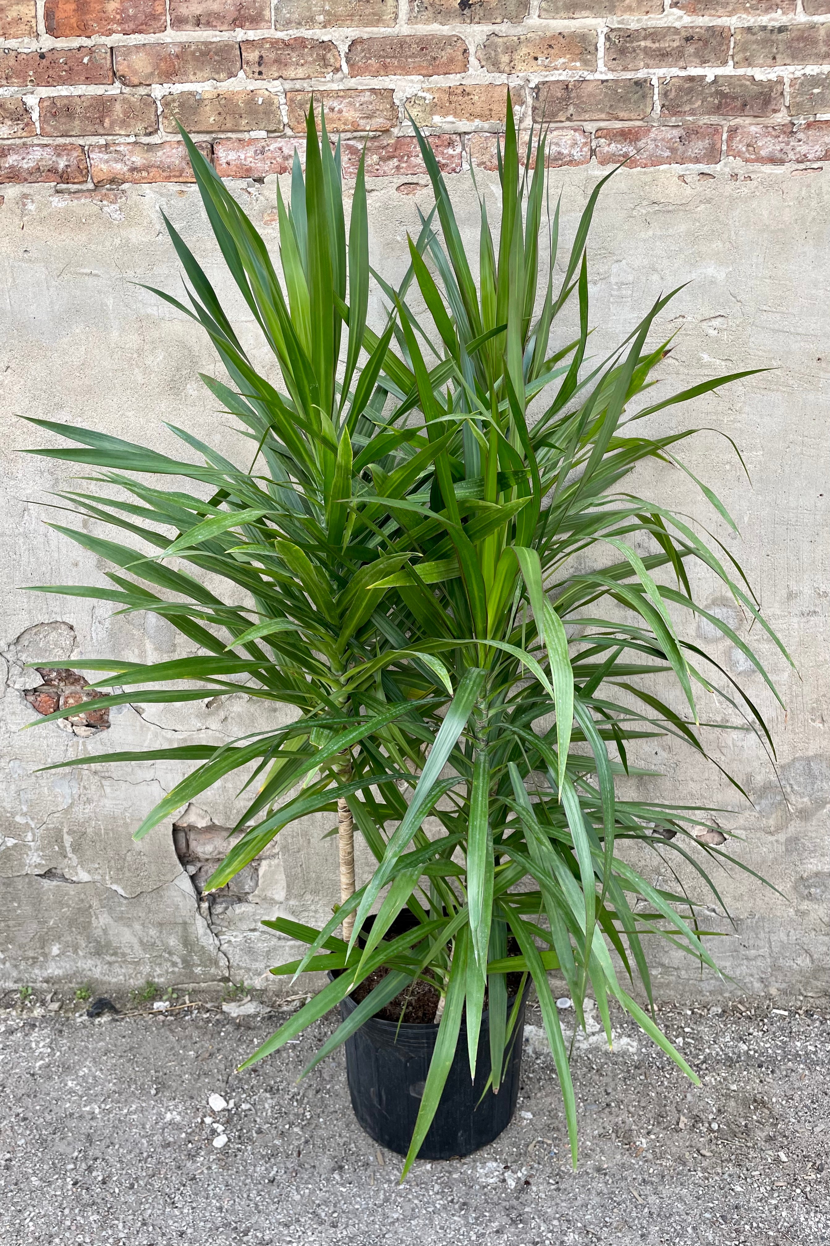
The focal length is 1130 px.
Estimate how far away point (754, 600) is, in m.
2.019
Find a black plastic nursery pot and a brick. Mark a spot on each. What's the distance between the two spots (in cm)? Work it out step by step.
Black plastic nursery pot: at (404, 1081), depth ≈ 174.8 cm
Brick: at (175, 62), depth ≈ 186.8 cm
Gap in the image plane ≈ 167.1 cm
Depth gap = 186.8 − 174.8 = 12.0 cm
Distance = √(gap in the image plane² + depth gap²) = √(167.1² + 12.0²) = 167.5 cm
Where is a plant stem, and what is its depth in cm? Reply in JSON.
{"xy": [345, 845], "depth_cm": 174.0}
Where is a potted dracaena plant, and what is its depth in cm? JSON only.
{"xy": [428, 629], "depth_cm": 155.5}
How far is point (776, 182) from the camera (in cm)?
189.1
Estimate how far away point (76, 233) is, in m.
1.947
